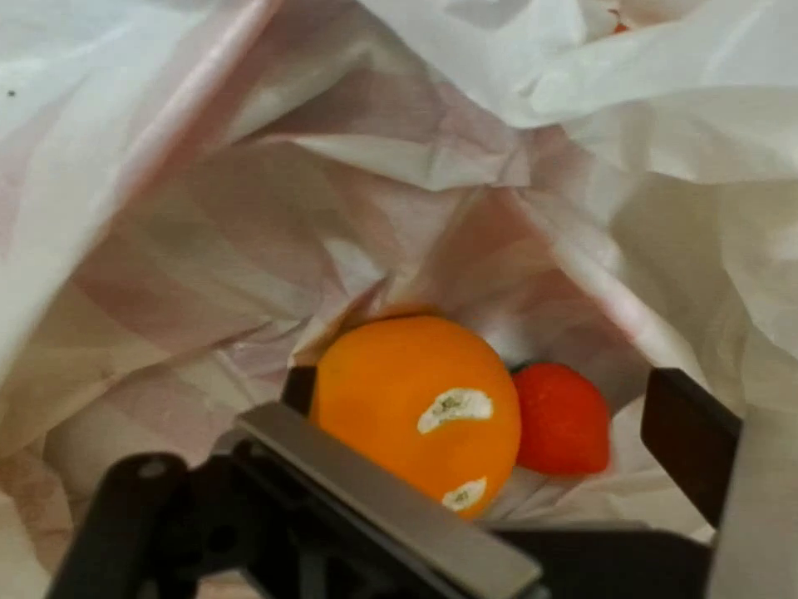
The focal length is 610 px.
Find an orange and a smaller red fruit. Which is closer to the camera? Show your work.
Orange: pixel (407, 399), depth: about 19.1 cm
Smaller red fruit: pixel (565, 424), depth: about 23.1 cm
Depths: 19.1 < 23.1
Closer to the camera: orange
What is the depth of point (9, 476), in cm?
21.9
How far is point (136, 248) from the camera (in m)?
0.209
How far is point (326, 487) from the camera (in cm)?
9.3
